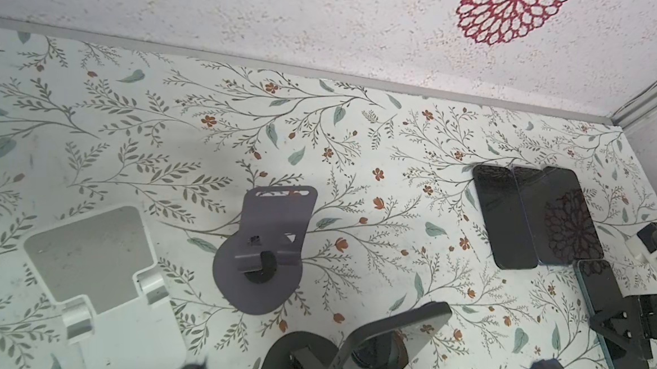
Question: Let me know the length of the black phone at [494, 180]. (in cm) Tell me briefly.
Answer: Around 14.2cm long.

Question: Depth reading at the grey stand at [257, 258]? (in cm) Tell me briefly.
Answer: The depth is 32.5cm.

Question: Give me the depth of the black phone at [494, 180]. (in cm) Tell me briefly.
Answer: 54.4cm or so.

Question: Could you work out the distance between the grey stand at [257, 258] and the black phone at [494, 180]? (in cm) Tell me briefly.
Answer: Roughly 35.1cm in a straight line.

